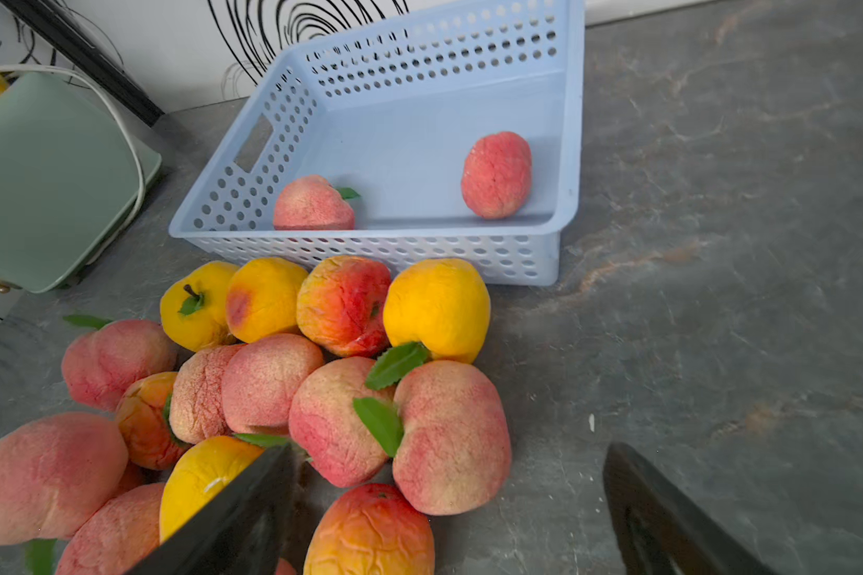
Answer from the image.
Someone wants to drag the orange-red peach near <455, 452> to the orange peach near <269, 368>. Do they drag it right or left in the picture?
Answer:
Left.
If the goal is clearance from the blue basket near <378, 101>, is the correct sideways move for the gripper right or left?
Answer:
Right.
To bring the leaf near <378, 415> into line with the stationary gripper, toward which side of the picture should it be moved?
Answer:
Right.
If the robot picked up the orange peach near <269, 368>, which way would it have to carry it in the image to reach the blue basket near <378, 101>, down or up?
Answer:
Up.
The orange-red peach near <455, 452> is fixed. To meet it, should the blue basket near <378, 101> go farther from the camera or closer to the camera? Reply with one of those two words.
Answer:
Closer.
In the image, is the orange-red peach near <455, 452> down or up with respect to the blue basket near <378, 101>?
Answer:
Down.
